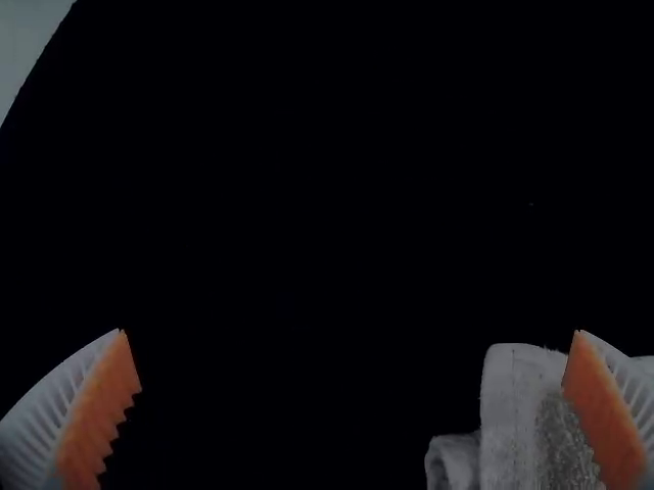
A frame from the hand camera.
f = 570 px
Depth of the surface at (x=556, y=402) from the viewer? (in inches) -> approx. 7.0 inches
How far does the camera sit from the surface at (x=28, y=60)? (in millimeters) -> approx. 357 millimeters
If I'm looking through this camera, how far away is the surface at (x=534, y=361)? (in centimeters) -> approx. 18.9 centimeters
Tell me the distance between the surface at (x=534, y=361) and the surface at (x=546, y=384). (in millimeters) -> approx. 10 millimeters
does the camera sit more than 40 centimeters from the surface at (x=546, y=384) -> no
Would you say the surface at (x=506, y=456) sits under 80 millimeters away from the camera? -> no
